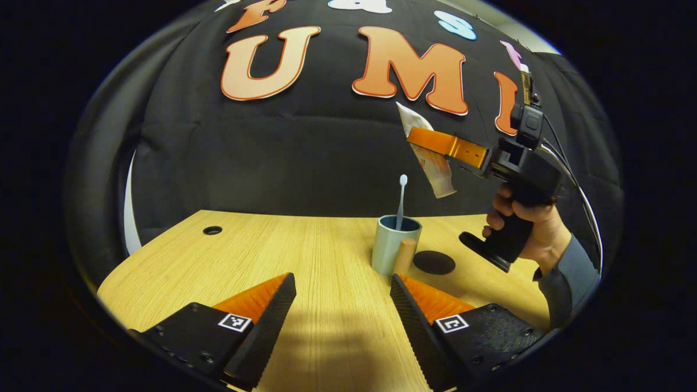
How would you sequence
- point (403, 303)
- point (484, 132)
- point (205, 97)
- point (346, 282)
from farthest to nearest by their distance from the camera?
point (484, 132), point (205, 97), point (346, 282), point (403, 303)

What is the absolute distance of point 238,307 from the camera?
0.252ft

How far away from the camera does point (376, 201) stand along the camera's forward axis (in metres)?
0.562

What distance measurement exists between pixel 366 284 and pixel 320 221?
0.922 feet

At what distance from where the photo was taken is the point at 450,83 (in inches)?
16.33

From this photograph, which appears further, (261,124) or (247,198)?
(247,198)

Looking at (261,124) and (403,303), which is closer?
(403,303)

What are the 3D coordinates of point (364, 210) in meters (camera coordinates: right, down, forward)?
(0.049, 0.050, 0.570)

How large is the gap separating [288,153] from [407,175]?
348 millimetres

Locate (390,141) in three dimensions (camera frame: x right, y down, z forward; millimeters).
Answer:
(116, -169, 488)

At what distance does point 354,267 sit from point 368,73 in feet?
1.732

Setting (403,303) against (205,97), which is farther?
(205,97)

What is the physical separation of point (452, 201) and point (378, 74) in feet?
1.747

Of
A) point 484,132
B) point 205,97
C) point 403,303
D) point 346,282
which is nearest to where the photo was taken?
point 403,303

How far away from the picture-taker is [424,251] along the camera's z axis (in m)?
0.396

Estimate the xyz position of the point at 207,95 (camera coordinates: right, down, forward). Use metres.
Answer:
(-0.409, -0.338, 0.352)

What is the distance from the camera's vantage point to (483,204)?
64.4 centimetres

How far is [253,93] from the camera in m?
0.381

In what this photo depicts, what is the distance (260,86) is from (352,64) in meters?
0.252

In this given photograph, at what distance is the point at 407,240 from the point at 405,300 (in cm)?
16.9

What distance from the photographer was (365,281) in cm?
29.4

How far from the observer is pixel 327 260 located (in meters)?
0.350

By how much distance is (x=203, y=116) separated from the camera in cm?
37.8
